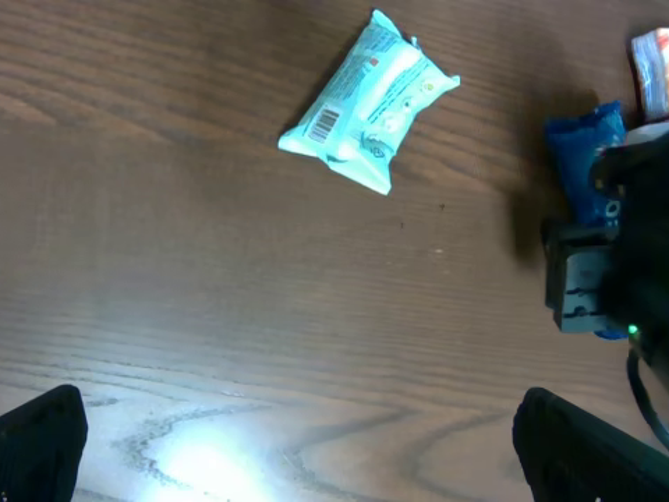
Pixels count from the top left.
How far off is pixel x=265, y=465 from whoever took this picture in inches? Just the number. 12.9
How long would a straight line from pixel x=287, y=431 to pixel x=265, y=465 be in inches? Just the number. 1.1
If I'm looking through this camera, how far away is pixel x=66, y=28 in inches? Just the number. 11.5
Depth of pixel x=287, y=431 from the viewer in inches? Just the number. 13.1
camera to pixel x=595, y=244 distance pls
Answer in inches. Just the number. 11.7
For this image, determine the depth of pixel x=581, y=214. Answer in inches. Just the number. 15.4
